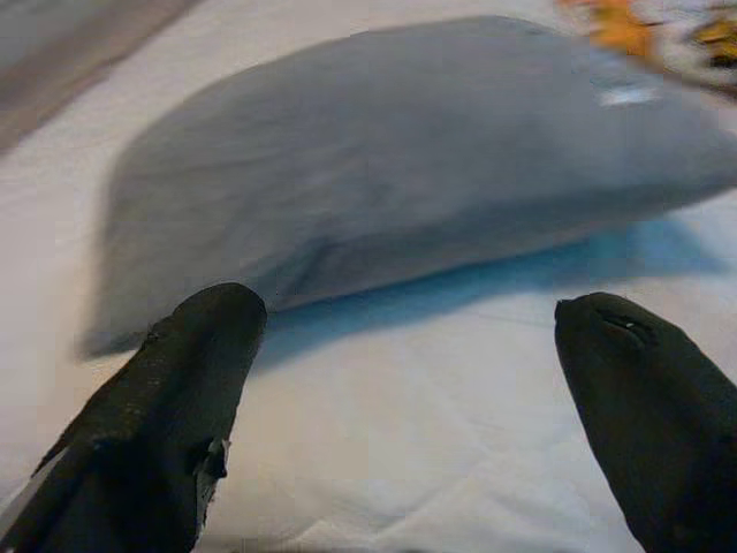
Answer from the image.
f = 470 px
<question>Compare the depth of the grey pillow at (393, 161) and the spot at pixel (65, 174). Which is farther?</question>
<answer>the spot at pixel (65, 174)</answer>
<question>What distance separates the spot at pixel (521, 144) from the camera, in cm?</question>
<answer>about 27.5 cm</answer>
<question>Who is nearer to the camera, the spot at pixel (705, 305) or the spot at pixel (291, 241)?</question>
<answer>the spot at pixel (291, 241)</answer>
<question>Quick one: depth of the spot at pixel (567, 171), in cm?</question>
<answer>about 27.9 cm</answer>
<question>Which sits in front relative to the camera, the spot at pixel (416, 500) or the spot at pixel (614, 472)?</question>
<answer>the spot at pixel (614, 472)</answer>
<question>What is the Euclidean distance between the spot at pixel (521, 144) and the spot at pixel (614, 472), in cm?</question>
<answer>about 22.9 cm</answer>
